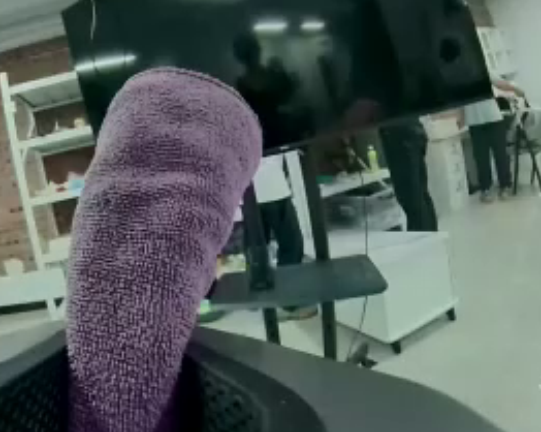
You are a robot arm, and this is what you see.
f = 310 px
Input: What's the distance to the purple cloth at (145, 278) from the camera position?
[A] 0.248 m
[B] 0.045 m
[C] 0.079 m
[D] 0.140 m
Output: C
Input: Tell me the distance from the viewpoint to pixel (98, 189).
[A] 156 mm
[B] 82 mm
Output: B
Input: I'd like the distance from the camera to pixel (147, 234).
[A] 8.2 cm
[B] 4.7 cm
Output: A
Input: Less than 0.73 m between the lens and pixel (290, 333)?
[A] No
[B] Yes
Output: A
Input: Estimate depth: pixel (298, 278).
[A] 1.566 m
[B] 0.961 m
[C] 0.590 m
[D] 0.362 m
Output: B
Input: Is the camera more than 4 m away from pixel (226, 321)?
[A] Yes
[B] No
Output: B
